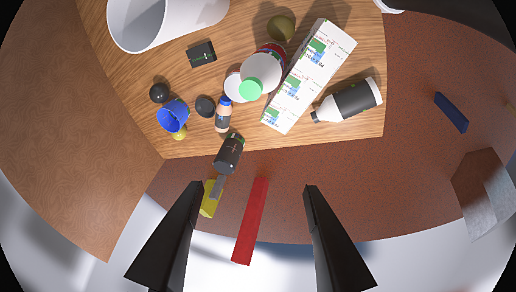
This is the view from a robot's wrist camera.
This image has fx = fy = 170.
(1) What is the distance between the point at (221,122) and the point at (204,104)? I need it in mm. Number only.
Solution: 84
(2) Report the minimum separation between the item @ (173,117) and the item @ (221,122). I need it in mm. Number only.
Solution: 96
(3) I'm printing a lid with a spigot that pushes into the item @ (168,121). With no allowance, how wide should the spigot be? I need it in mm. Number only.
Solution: 89
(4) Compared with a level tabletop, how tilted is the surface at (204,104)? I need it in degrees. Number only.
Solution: 0
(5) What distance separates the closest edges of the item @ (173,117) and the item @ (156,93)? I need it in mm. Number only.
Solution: 8
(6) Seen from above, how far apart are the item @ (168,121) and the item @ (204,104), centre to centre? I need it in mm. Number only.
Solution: 111
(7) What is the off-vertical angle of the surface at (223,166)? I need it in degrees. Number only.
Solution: 90
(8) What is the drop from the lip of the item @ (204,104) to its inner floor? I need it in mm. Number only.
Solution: 12
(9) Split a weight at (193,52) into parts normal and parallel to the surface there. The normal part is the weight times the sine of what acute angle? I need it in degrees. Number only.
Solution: 90
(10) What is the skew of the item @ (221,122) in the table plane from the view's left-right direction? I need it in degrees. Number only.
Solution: 75
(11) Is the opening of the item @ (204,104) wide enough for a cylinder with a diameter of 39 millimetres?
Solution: yes
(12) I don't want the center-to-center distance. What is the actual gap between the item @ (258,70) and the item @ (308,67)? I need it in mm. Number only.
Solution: 8
